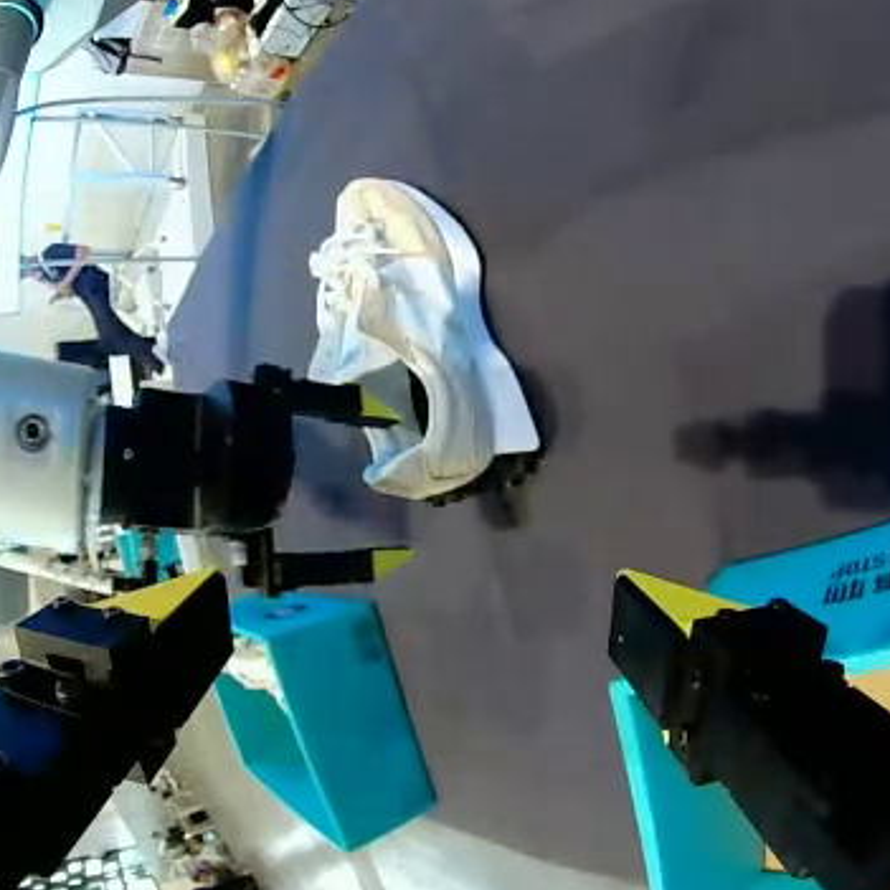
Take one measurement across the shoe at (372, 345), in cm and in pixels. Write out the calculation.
True size ≈ 13.4 cm
Endpoints: (310, 366), (479, 310)
Apparent size = √((479 - 310)² + (366 - 310)²) = 178 px
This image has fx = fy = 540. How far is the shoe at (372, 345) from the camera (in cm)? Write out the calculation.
Depth = focal length × true size / apparent size = 540 × 13.4 / 178 = 40.7 cm
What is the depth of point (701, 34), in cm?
25.4
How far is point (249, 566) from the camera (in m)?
0.28
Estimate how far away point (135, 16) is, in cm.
218.6
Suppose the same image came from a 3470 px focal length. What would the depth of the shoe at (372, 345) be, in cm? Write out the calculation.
Depth = focal length × true size / apparent size = 3470 × 13.4 / 178 = 261.2 cm
